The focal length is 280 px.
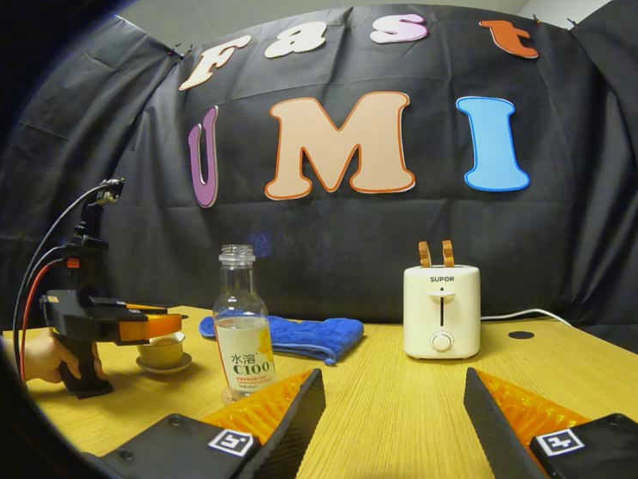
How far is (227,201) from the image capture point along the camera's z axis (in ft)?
2.55

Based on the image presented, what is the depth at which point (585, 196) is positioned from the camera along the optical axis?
44.7cm

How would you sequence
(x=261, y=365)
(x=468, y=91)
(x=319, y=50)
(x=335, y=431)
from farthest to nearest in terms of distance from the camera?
(x=319, y=50), (x=468, y=91), (x=261, y=365), (x=335, y=431)

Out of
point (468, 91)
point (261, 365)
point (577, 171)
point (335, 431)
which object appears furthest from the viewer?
point (468, 91)

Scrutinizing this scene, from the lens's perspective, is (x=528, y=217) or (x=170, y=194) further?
(x=170, y=194)

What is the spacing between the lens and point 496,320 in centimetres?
53.6

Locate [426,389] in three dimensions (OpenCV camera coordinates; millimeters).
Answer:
(122, 215, 279)

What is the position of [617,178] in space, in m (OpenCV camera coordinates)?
(0.764, -0.215, 0.389)

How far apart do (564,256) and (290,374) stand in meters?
0.67

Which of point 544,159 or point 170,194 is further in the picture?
point 170,194

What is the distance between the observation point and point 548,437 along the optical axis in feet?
0.14

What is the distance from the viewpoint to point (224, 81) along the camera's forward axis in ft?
2.71

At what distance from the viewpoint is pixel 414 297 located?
40.0 cm

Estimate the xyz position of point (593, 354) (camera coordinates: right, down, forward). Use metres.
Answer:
(0.412, 0.208, 0.232)

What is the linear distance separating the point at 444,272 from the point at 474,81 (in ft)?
2.06

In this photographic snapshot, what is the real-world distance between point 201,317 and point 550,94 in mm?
1249

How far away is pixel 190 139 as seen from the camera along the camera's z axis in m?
0.83

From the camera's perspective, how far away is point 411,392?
27.9cm

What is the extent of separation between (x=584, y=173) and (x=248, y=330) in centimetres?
81.9

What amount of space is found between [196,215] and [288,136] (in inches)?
15.25

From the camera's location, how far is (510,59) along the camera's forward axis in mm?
525

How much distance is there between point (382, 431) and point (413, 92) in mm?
788

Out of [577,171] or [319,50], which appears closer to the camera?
[577,171]
